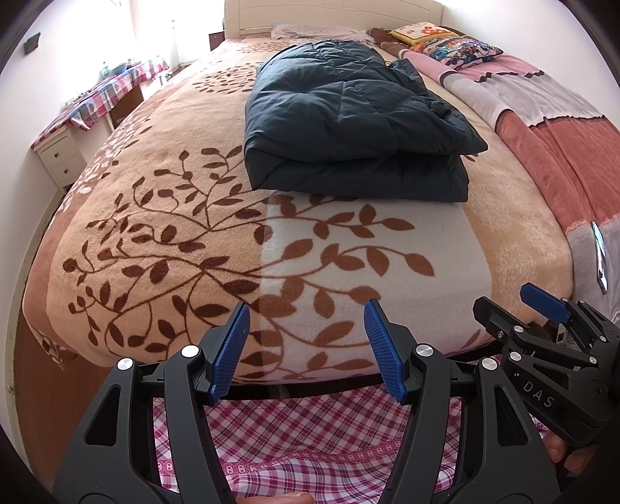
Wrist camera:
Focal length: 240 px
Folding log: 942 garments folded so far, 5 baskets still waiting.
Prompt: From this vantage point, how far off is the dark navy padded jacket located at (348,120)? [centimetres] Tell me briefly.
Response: About 18.7 cm.

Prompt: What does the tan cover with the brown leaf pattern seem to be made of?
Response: It seems to be made of soft, plush fabric.

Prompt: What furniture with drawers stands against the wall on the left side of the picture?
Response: It is a white cabinet with drawers, under a plaid cloth.

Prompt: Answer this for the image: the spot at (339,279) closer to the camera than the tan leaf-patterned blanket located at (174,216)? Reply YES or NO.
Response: YES

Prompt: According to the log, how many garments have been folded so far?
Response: 942 garments

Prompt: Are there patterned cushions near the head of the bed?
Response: Yes, there are colourful patterned cushions near the head of the bed.

